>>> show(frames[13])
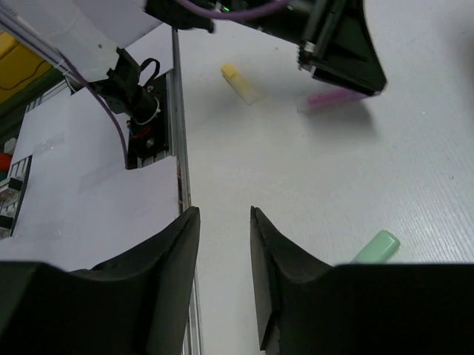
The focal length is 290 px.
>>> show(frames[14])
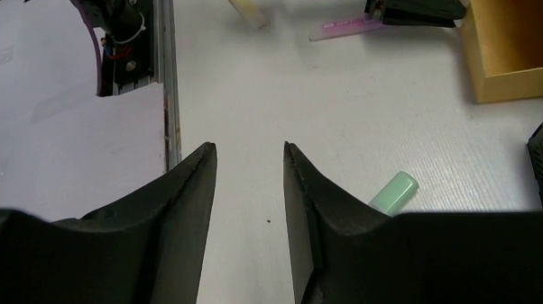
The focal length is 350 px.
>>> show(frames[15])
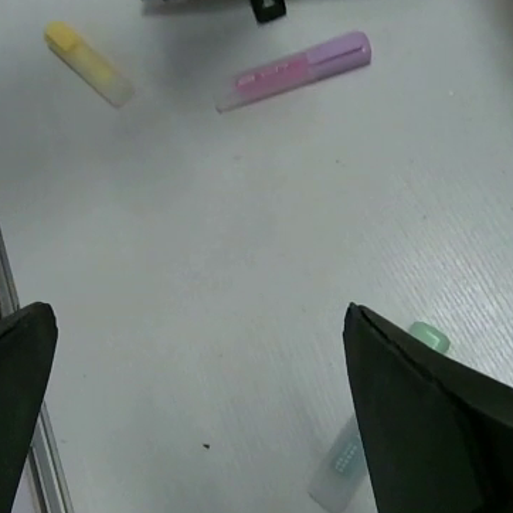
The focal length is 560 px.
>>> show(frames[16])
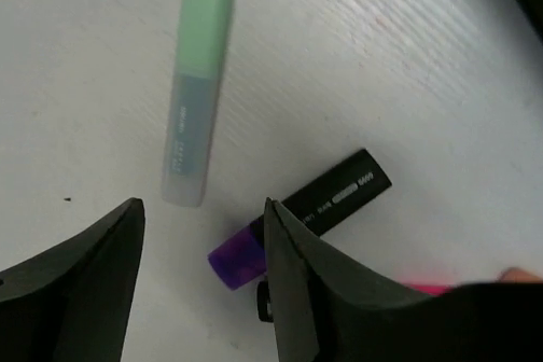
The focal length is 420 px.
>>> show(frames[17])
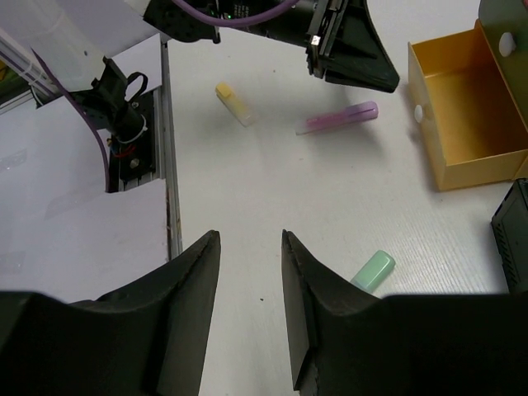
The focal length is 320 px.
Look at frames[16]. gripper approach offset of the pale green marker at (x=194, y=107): 7.9 centimetres.
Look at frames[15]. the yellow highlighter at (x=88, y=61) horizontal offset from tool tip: Left: 11.1 centimetres.
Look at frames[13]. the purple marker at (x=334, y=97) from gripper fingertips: 33.3 centimetres.
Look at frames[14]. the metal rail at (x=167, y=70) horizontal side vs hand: Left.
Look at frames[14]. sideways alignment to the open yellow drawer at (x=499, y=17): Right: 27.5 centimetres.
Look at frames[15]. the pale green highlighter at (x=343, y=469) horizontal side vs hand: Right.
